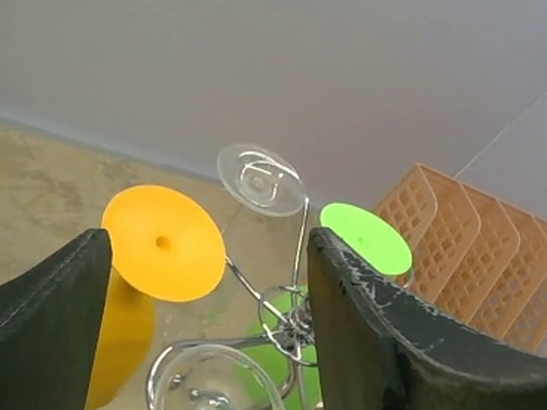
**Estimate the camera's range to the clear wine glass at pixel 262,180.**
16.1 inches

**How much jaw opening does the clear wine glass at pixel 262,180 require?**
2.8 inches

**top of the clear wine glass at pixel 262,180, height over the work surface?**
13.6 inches

